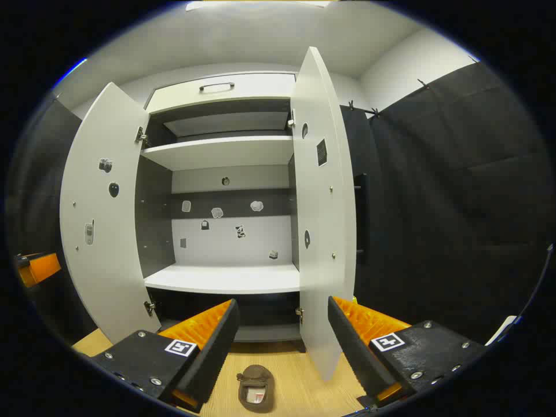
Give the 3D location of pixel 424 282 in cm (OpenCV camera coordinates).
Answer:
(80.2, 44.8, 68.5)

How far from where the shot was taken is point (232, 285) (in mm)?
465

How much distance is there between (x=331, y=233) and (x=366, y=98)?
6.741 ft

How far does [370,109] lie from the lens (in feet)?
3.513

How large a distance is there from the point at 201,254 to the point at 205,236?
9.0 centimetres

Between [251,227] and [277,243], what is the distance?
0.435 ft

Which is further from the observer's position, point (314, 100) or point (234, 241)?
point (234, 241)

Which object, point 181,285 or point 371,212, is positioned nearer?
point 181,285

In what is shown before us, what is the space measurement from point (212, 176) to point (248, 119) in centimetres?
30.9

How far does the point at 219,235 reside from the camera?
72.3 centimetres

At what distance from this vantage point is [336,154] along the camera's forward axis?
0.220m

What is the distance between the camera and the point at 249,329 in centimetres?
49.2

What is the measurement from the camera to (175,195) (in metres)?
0.709

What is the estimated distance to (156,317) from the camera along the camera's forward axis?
1.353ft

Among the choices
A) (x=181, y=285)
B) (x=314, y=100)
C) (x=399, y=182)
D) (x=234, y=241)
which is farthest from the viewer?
(x=399, y=182)

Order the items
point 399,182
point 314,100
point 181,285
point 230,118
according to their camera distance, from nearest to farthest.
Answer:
point 314,100 → point 181,285 → point 230,118 → point 399,182

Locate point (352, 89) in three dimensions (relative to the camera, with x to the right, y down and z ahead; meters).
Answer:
(0.819, -1.503, 1.511)

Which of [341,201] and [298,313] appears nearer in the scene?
[341,201]

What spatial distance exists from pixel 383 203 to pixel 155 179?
115.4cm

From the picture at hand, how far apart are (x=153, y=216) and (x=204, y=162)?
0.304 meters

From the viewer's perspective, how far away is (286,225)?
0.750 m

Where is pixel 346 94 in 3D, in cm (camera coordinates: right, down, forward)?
(71.5, -136.8, 148.2)

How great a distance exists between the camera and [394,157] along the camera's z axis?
37.36 inches
